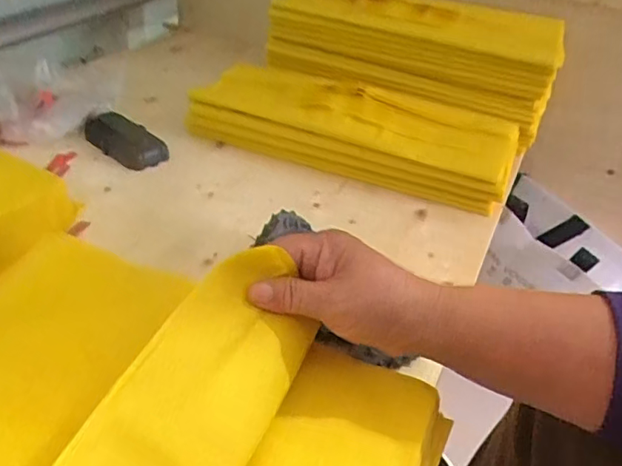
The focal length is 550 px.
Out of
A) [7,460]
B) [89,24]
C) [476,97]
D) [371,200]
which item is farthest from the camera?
[89,24]

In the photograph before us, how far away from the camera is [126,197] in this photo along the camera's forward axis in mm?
559

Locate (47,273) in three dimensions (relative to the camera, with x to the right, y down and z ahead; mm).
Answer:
(-191, 29, 396)

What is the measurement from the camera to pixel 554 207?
2.902ft

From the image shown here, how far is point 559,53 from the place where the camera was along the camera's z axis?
784 mm

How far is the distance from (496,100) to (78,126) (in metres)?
0.51

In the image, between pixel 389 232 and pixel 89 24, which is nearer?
pixel 389 232

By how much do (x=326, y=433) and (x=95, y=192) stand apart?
1.245 feet

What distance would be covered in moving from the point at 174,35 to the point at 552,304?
97.0cm

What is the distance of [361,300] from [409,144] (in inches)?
12.67

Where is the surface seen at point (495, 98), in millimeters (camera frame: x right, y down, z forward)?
(232, -170, 689)

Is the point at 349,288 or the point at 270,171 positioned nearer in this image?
the point at 349,288

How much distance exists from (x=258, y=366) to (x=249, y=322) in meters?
0.03

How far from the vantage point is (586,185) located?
2.802ft

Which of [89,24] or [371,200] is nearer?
[371,200]

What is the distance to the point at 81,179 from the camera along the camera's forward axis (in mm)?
587

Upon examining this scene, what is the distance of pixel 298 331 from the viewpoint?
1.083 feet

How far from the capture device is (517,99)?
0.69 m

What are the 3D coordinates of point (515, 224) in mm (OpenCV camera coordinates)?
(294, -12, 789)

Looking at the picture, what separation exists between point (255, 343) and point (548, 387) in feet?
0.56

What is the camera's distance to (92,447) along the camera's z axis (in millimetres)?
225

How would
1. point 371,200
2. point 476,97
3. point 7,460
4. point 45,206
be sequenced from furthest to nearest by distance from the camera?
point 476,97 → point 371,200 → point 45,206 → point 7,460

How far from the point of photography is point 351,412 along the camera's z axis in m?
0.33
